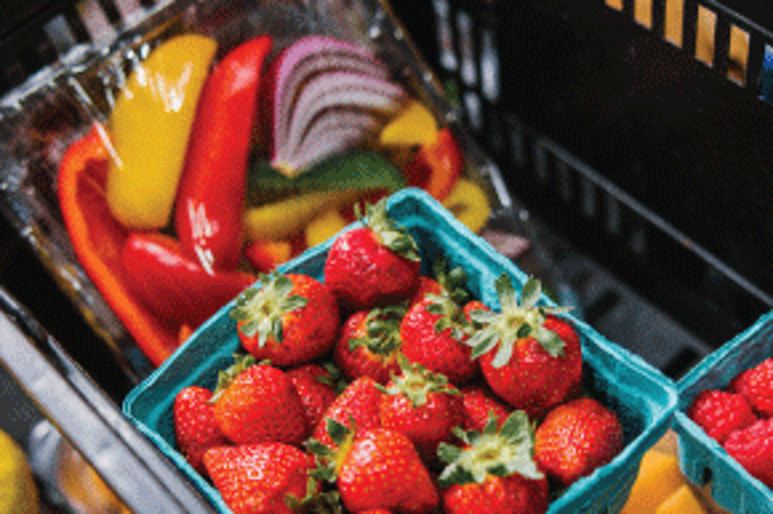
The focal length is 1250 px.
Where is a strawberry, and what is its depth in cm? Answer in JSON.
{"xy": [526, 350], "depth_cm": 34.4}
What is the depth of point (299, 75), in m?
0.46
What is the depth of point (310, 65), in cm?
46.8
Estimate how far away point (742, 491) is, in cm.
37.4
